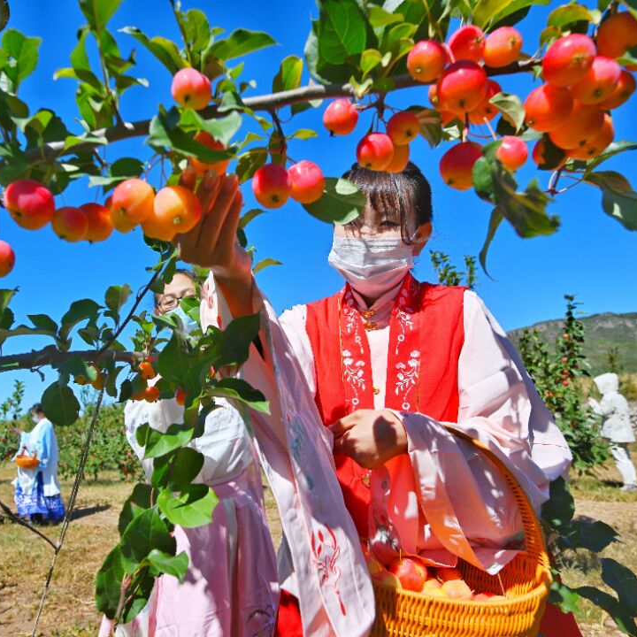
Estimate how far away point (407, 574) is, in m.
1.273
